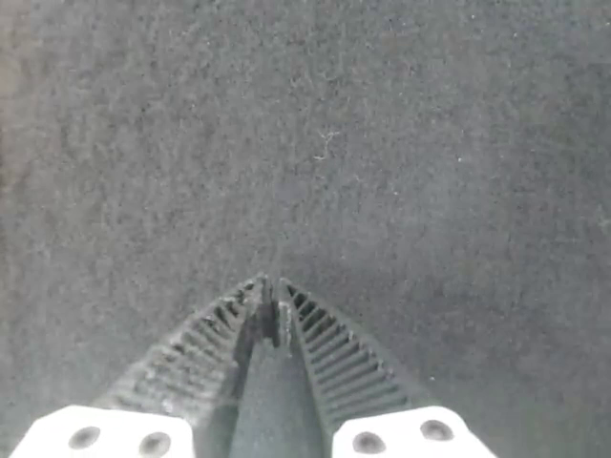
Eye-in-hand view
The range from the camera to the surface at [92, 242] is 13.6 cm.
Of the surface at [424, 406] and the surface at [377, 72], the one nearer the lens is the surface at [424, 406].
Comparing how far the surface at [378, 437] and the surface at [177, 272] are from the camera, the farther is the surface at [177, 272].
